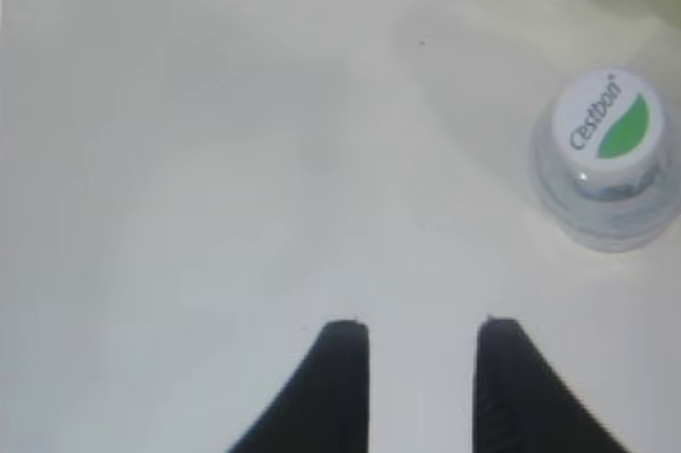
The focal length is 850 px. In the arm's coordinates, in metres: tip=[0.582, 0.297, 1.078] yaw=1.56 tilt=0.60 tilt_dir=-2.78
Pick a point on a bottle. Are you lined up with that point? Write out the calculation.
Bottle: pixel (612, 153)
Spot straight below the gripper: (562, 342)
Error right in the picture: about 0.027 m
Error up in the picture: about 0.056 m
Picture right, in the arm's axes = (cos(yaw), sin(yaw)) = (cos(1.56), sin(1.56)) = (0.011, 1.000)
Picture up, in the arm's axes = (-sin(yaw), cos(yaw)) = (-1.000, 0.011)
Move = error right * picture right + error up * picture up = 0.027 * (0.011, 1.000) + 0.056 * (-1.000, 0.011) = (-0.056, 0.028) m
Target = tip + move = (0.582, 0.297) + (-0.056, 0.028) = (0.526, 0.325) m
Length of the move = sqrt((-0.056)^2 + 0.028^2) = 0.063 m
Lined up (within 0.02 m)? 0.063 >= 0.02, so no
